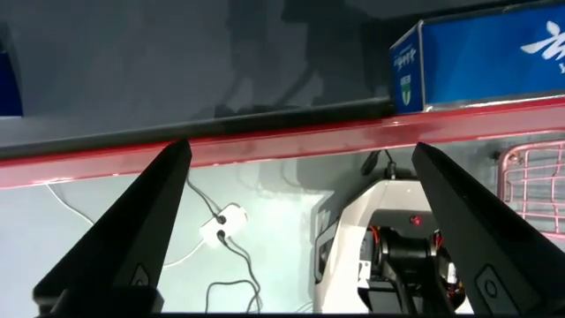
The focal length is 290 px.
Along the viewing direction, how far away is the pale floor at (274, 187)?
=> 1138 mm
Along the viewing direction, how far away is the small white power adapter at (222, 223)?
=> 1192 mm
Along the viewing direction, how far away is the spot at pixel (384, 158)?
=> 1053 mm
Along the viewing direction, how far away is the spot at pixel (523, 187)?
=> 1019 mm
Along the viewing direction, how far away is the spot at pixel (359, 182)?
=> 1111 mm
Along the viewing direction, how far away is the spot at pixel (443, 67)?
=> 107 mm
